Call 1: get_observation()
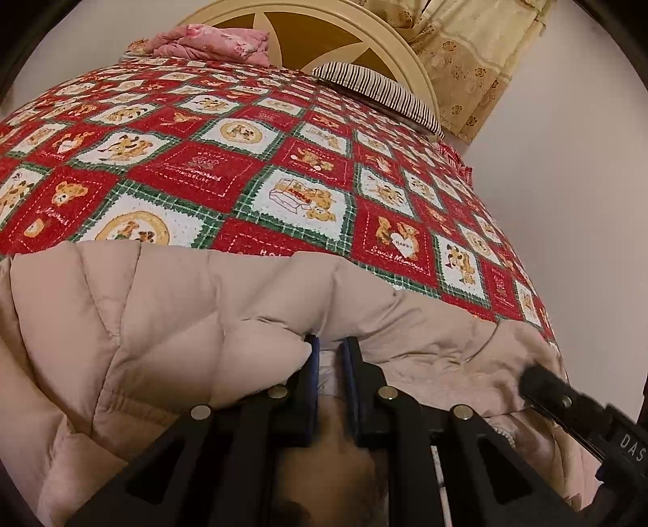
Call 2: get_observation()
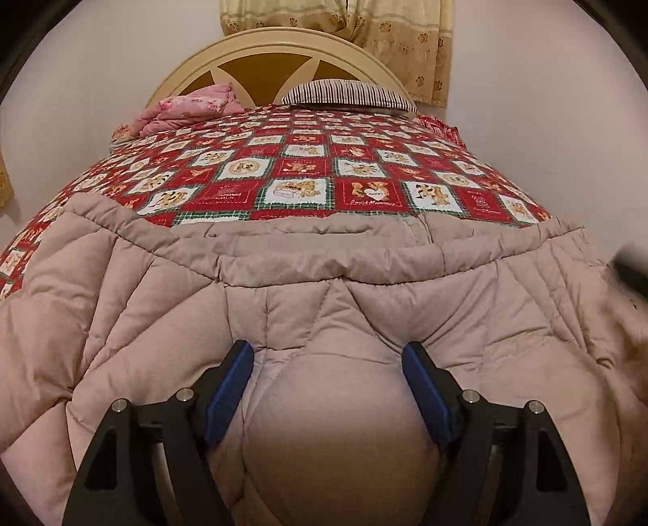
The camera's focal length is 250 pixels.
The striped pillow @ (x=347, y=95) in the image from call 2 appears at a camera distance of 93.3 cm.
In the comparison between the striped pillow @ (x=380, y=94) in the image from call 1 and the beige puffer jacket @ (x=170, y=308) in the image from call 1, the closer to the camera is the beige puffer jacket.
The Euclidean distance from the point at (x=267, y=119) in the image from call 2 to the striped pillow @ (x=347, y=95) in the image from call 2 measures 44.0 cm.
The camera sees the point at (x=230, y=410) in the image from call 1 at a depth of 7.0 cm.
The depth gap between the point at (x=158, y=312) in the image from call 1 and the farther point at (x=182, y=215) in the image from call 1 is 6.1 cm.
